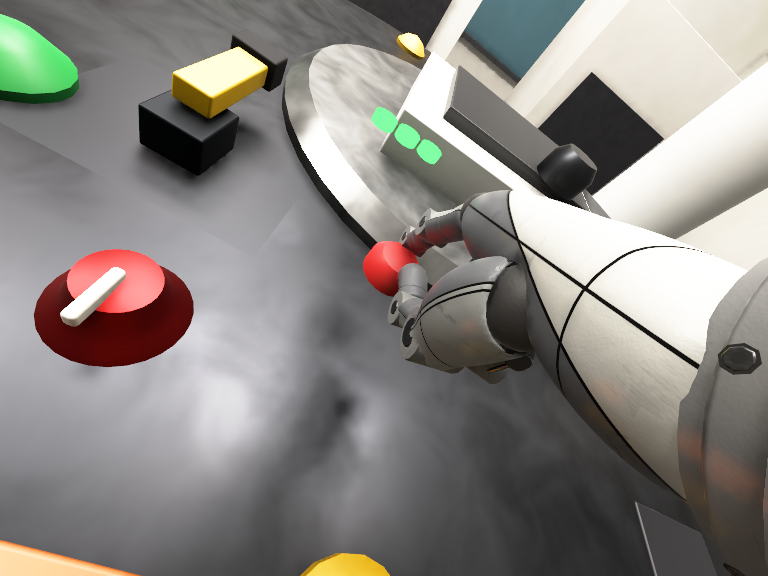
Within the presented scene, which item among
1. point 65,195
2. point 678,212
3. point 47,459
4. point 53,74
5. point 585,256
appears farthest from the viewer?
point 678,212

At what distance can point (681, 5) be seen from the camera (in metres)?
2.281

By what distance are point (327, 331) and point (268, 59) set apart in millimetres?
236

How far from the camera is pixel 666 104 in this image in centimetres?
141.3

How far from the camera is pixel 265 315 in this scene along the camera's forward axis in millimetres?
213

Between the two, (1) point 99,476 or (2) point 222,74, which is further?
(2) point 222,74

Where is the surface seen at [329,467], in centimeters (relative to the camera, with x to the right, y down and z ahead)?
(-3.1, 10.2, 18.3)

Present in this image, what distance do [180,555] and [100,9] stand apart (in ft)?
1.398

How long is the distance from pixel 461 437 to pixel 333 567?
12.1 centimetres

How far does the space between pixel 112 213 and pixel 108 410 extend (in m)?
0.120

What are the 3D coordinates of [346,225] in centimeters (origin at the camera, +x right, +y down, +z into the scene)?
(-3.5, -5.8, 30.1)

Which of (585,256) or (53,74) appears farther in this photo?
(53,74)

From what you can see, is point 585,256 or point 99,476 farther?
point 99,476

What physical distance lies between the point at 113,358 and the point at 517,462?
0.900 ft

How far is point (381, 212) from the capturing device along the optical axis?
0.292 metres

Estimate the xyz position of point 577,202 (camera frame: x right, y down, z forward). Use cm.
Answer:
(22.7, -10.0, 37.9)

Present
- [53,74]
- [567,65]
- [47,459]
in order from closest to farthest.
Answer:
[47,459]
[53,74]
[567,65]

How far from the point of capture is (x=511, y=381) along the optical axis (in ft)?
0.987

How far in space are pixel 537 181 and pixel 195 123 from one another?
33.8cm

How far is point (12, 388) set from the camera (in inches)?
5.40

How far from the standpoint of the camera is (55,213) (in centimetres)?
18.2

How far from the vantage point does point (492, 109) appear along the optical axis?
41.2cm

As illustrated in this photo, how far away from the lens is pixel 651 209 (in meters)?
0.924
